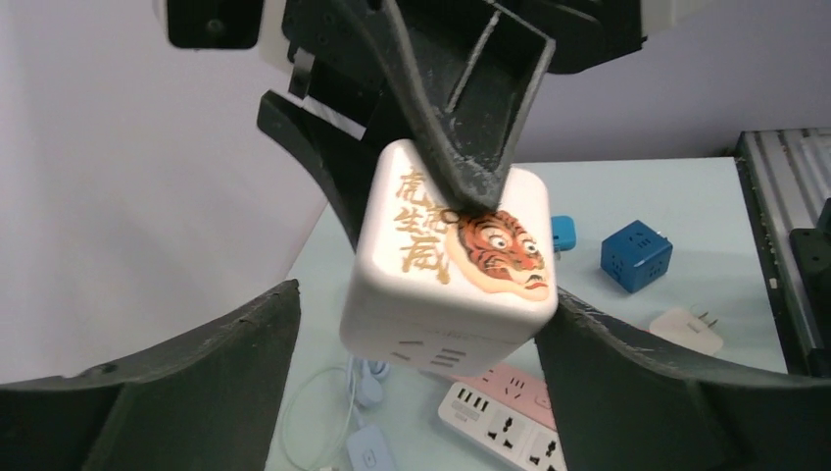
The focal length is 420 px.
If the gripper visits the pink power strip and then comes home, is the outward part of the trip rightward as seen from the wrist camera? yes
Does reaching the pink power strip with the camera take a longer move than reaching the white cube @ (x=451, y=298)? yes
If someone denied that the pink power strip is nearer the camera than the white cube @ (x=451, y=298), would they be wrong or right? right
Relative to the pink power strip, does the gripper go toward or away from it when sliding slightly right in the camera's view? toward
